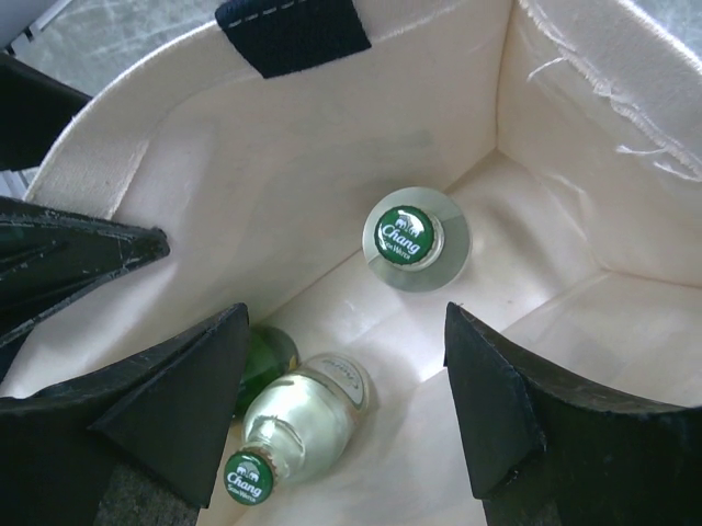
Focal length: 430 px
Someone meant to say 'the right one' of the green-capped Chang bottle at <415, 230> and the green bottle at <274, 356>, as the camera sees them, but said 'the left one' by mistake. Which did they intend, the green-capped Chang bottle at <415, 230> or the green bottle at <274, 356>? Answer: the green-capped Chang bottle
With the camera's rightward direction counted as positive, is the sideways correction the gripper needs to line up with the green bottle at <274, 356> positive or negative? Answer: negative
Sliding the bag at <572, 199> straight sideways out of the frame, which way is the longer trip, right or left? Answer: left
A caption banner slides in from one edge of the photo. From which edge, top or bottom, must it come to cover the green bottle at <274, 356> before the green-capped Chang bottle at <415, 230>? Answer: bottom
